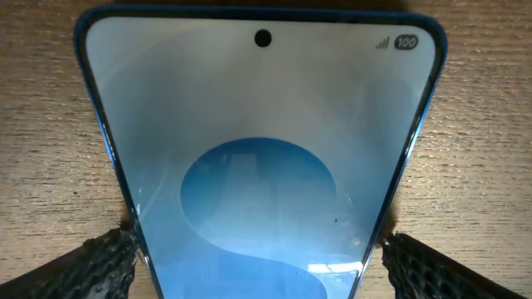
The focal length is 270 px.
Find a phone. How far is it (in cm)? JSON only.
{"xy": [261, 102], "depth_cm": 6.0}
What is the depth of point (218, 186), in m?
0.072
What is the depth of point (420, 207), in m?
0.092
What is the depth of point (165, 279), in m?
0.096
